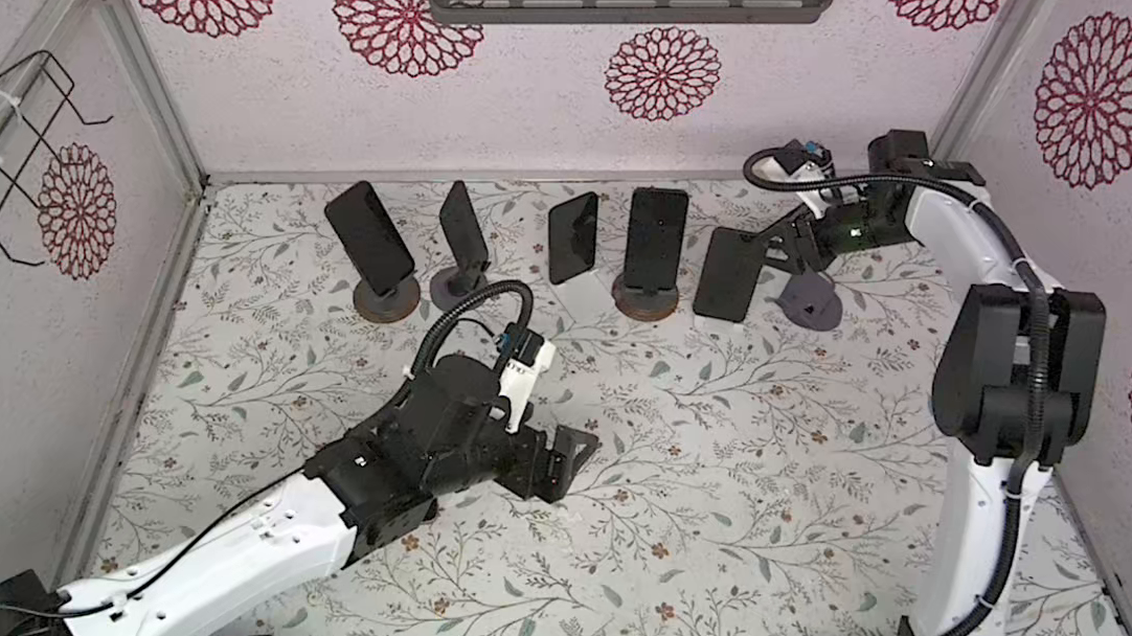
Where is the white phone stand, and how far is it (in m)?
(588, 302), 1.085 m
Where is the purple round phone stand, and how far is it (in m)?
(449, 287), 1.089 m
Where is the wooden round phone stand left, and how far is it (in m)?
(376, 308), 1.062 m
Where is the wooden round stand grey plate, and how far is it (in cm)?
(644, 305), 108.1 cm
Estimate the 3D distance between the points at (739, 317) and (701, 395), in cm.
12.2
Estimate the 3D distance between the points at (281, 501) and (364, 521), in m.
0.059
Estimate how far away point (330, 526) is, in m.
0.539
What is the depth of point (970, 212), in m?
0.697
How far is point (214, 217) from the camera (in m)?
1.199
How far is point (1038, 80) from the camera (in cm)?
104.0
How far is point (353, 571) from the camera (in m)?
0.857
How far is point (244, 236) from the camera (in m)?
1.167
